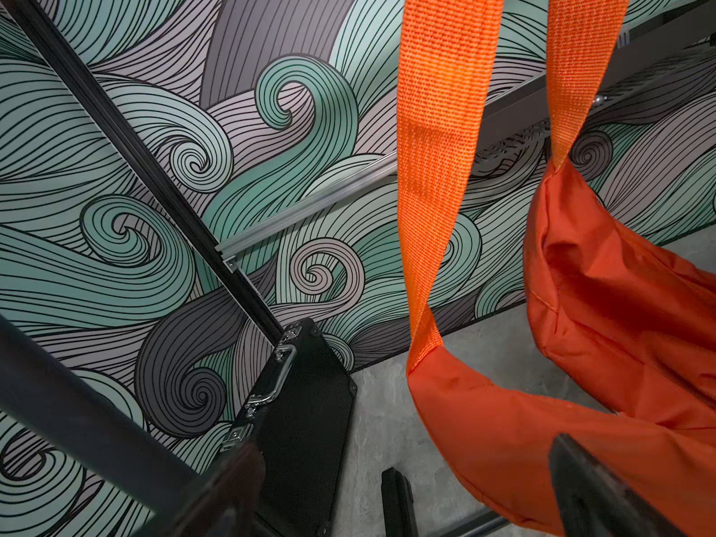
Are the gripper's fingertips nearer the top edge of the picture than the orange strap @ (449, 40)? no
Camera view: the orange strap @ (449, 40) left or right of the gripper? right
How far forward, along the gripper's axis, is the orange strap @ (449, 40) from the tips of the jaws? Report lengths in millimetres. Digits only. 74
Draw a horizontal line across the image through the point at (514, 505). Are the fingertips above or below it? above
